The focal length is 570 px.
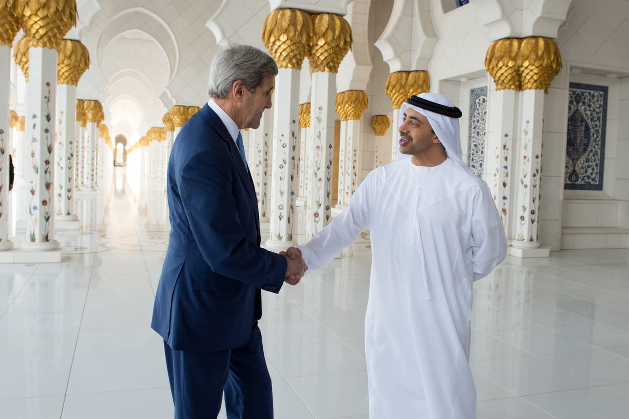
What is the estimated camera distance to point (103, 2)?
11423 millimetres

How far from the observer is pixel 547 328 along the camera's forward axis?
145 inches

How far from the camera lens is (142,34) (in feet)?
50.2

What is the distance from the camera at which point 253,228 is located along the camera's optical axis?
1.54 meters

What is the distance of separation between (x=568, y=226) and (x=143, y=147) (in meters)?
29.4

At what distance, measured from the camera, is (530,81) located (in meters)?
6.62

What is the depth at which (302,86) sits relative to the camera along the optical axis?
12.0 meters

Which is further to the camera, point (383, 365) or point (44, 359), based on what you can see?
point (44, 359)

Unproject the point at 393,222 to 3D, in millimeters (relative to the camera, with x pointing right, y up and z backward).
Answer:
(239, -39, -1725)

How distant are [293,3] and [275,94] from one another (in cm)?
109

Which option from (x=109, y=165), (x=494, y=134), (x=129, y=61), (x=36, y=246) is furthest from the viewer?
(x=109, y=165)

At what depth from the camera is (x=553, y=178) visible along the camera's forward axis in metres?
7.13

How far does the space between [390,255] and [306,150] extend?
9.75 metres

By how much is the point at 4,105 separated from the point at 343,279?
339cm

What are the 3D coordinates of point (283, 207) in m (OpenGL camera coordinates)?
(-0.32, 0.02, -5.95)

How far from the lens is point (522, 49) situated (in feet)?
21.6

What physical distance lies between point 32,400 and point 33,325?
1142 mm

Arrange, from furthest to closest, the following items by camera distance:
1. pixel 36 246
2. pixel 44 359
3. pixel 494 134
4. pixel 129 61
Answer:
1. pixel 129 61
2. pixel 494 134
3. pixel 36 246
4. pixel 44 359

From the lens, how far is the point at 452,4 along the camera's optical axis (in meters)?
7.84

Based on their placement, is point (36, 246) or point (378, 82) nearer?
point (36, 246)

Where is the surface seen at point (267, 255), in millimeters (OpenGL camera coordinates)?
(-119, -115, -1437)

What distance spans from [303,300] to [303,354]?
1.21 m

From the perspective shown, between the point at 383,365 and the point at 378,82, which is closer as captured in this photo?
the point at 383,365
